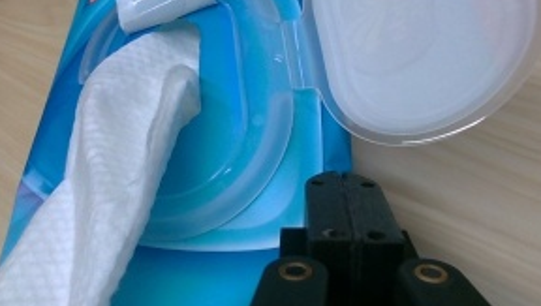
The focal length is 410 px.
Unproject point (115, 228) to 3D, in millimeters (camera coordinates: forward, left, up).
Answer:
(135, 50, -25)

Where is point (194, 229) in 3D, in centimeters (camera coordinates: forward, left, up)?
(15.6, 2.9, -2.9)

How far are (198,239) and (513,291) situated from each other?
11.6cm

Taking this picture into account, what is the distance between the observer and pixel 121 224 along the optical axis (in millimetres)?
137

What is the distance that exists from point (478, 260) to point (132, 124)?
5.70 inches

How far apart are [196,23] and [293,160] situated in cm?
9.0

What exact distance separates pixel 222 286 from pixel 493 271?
0.098m

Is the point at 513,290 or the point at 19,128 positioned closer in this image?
the point at 513,290

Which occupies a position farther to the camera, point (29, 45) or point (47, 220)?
point (29, 45)

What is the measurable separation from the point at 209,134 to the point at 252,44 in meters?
0.044

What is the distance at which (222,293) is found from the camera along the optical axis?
13.3cm

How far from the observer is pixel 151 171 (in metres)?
0.153

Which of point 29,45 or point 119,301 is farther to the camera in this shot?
point 29,45

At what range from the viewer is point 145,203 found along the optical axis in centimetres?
14.5

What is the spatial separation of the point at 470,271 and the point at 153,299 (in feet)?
0.376

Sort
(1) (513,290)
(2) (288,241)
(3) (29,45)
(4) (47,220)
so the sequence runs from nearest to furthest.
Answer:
(2) (288,241) → (1) (513,290) → (4) (47,220) → (3) (29,45)

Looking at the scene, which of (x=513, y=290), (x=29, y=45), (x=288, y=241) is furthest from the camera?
(x=29, y=45)

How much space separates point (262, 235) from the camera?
0.142 meters

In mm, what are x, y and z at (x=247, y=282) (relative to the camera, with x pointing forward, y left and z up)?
(132, 7, -42)

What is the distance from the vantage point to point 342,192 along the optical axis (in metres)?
0.098

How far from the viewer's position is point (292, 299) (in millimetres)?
62

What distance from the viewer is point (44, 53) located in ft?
0.968

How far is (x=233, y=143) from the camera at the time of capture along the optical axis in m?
0.167
